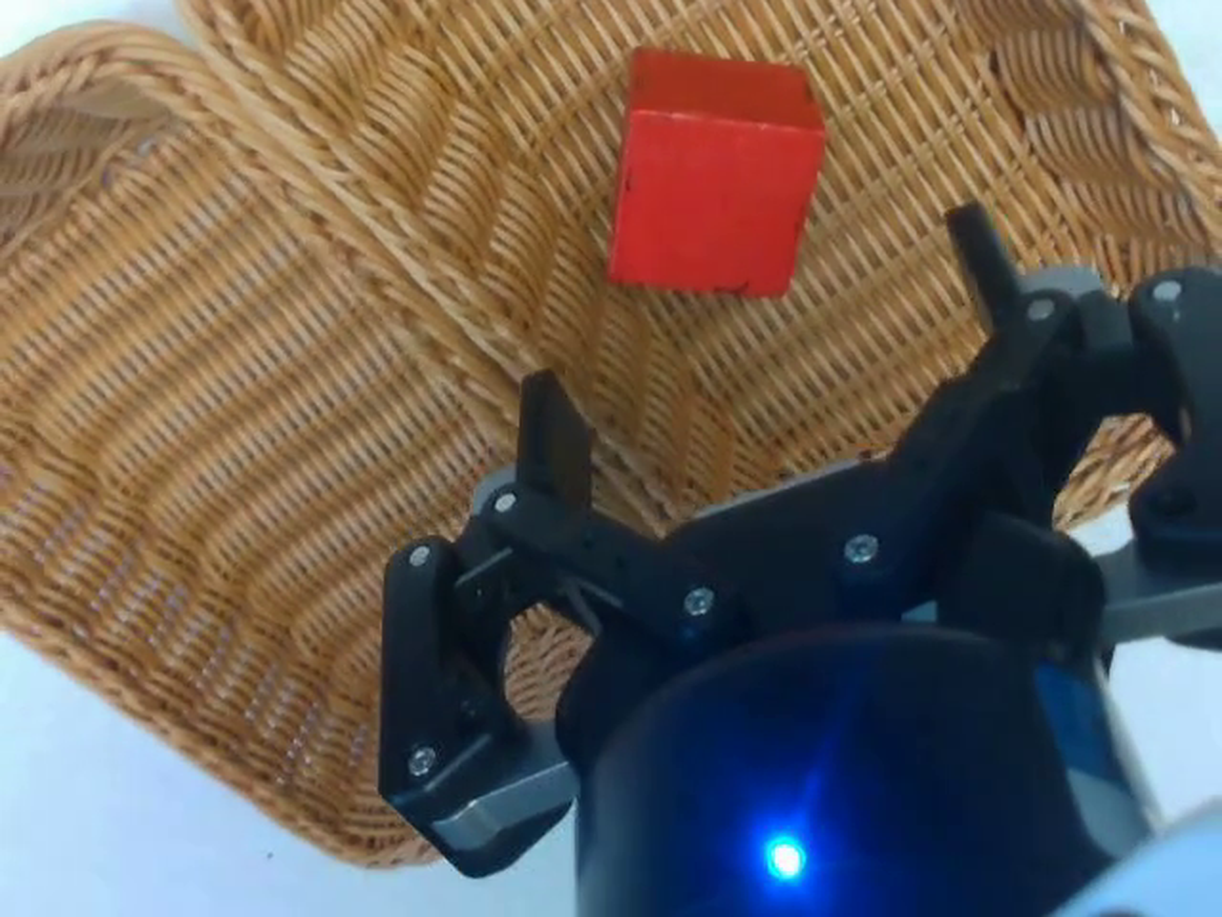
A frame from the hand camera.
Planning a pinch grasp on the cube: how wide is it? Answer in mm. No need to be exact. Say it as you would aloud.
fifty-two millimetres

